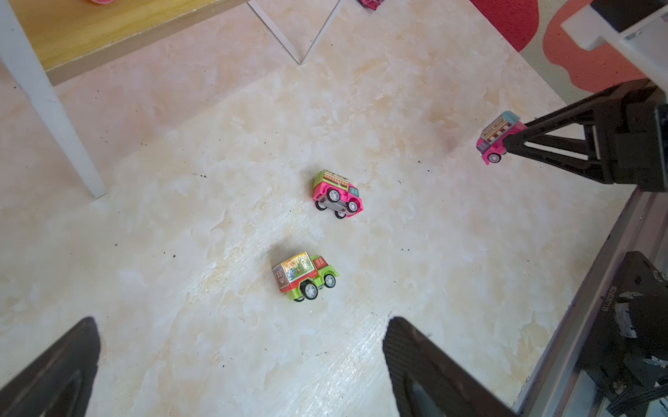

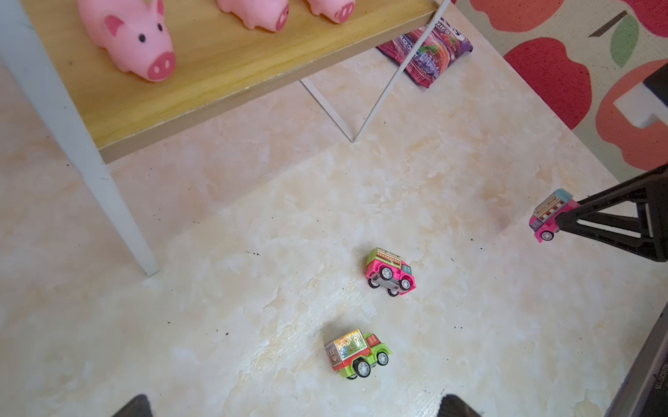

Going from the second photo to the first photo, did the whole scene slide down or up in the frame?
Up.
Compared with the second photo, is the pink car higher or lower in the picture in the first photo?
Higher.
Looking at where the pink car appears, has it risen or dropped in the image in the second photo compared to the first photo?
Dropped.
